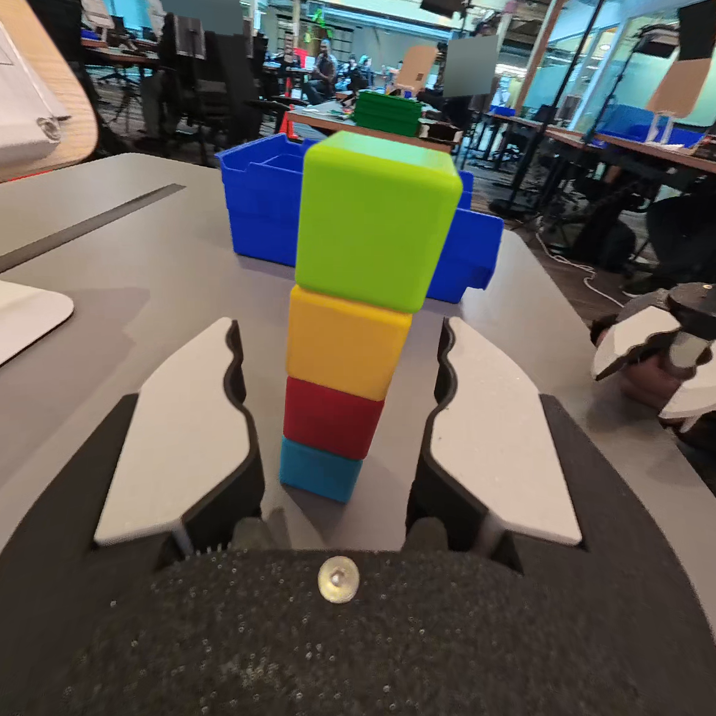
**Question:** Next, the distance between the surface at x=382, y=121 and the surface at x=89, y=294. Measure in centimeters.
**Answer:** Approximately 158 cm

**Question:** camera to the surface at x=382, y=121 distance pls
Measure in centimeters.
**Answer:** Approximately 146 cm

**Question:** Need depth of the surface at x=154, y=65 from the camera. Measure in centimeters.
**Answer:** Approximately 259 cm

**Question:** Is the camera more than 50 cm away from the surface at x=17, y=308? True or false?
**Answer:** False

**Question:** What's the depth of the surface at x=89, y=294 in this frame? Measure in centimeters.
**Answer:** Approximately 28 cm

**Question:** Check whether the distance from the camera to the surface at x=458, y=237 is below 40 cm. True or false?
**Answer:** True

